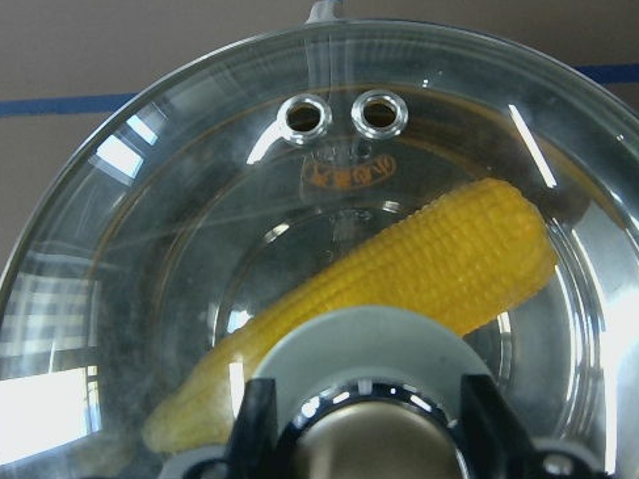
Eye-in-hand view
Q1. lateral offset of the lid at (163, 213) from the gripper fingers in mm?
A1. 72 millimeters left

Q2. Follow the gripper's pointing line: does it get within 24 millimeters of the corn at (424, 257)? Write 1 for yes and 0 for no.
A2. 0

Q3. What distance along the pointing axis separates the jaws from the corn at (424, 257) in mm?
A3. 70 millimeters

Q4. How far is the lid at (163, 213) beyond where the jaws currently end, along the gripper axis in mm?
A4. 74 millimeters

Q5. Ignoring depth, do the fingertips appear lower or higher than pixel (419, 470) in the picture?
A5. higher

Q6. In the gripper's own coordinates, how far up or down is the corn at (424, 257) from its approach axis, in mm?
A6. 26 millimeters up

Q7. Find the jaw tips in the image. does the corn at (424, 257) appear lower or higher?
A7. higher

